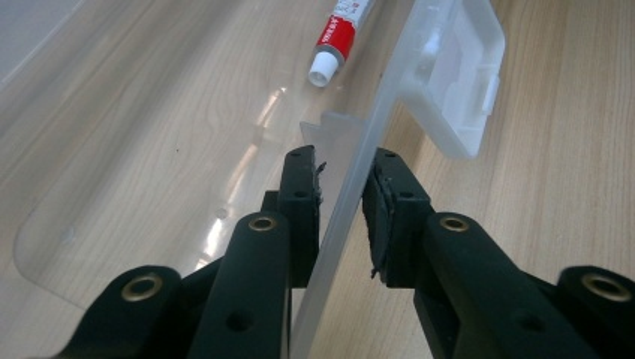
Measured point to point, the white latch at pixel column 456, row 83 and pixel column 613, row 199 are 11.9 centimeters apart.
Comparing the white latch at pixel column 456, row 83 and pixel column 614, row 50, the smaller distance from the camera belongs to the white latch at pixel column 456, row 83.
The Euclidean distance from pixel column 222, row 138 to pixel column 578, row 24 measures 25.1 centimeters.
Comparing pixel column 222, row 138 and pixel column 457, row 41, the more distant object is pixel column 222, row 138.
